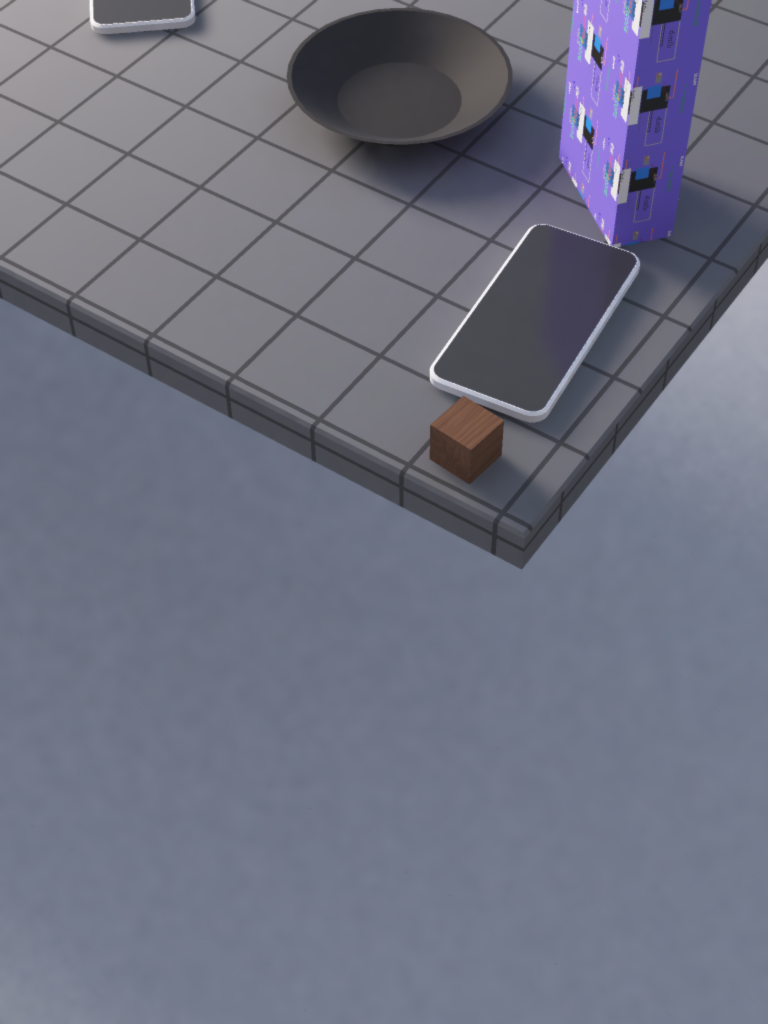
The straight-line distance between the phone @ [535, 322] and the plate @ [399, 76] is 25.0 cm.
Measured from the camera, the cube @ [466, 439] is 85.0 cm away.
Looking at the plate @ [399, 76] and the point at [613, 633], what sits nearer the lens is the plate @ [399, 76].
